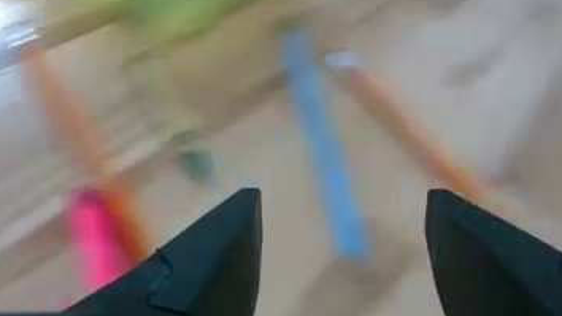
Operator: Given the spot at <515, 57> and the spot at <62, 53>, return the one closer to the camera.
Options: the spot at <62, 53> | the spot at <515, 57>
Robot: the spot at <62, 53>
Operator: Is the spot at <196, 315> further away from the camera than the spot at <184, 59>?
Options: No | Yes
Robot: No
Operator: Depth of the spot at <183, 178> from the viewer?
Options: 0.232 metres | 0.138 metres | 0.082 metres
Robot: 0.232 metres
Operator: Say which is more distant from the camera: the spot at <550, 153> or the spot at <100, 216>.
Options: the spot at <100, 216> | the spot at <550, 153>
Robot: the spot at <550, 153>
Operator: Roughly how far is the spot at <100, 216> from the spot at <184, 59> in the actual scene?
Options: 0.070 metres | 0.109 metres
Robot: 0.109 metres
